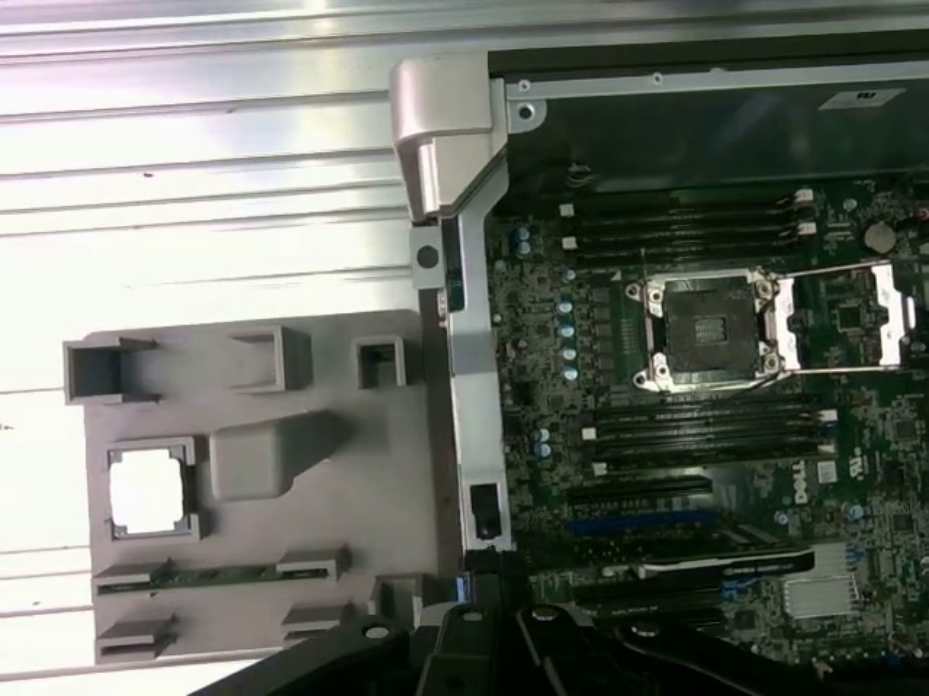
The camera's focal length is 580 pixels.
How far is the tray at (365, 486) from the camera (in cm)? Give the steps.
True span ≈ 21.9 cm
Opposite edges: (87, 499), (431, 468)
Span in the image = √((431 - 87)² + (499 - 468)²) = 345 px
Distance from the camera = focal length × true span / span in the image = 580 × 21.9 / 345 = 36.8 cm
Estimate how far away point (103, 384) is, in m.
0.350
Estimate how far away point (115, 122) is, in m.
0.377
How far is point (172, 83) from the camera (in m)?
0.379
